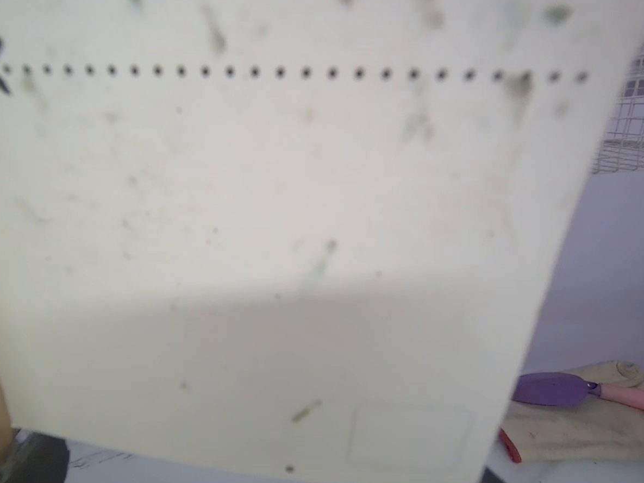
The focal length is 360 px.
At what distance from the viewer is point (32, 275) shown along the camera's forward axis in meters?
0.062

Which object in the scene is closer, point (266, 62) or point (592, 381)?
point (266, 62)

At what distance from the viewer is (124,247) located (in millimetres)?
61

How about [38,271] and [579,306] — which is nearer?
[38,271]

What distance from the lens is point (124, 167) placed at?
0.056 m

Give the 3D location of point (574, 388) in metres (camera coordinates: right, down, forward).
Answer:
(0.304, 0.172, 0.540)

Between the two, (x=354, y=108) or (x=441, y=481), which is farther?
(x=441, y=481)

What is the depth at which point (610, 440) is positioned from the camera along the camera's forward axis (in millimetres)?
484

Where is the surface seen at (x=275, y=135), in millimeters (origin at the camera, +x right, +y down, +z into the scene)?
(-8, -15, 56)

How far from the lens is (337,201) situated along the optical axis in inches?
2.37

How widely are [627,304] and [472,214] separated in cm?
62.6

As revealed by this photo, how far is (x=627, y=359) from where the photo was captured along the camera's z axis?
0.596 m

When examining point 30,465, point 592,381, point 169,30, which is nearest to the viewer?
point 169,30

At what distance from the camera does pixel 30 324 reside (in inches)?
2.58

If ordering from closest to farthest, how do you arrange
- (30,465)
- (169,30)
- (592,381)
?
1. (169,30)
2. (30,465)
3. (592,381)

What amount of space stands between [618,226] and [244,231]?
1.952 ft

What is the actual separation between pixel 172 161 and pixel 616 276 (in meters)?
0.631

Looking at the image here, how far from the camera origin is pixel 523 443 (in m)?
0.476

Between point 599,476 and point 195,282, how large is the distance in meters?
0.548

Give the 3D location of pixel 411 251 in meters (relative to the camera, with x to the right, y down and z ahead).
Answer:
(0.013, 0.002, 0.063)

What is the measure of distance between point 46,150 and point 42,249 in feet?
0.061

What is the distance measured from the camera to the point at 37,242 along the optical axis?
0.197 ft
